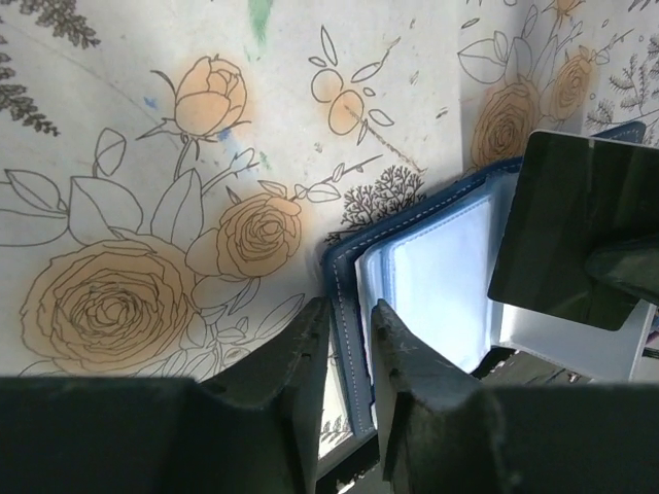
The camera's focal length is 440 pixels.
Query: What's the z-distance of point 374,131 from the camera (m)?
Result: Roughly 0.134 m
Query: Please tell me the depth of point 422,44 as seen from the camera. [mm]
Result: Roughly 131 mm
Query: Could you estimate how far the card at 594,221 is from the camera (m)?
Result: Roughly 0.142 m
